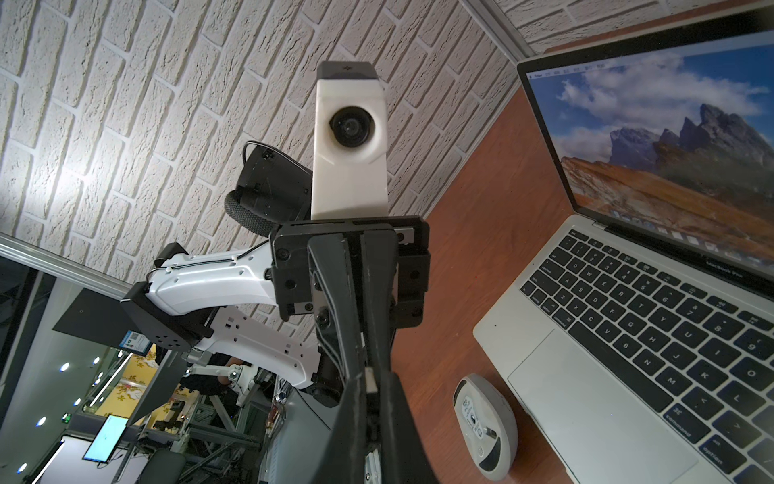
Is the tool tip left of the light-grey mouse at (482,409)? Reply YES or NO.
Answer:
YES
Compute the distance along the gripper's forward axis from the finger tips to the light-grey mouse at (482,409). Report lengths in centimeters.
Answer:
Estimated 13.4 cm.
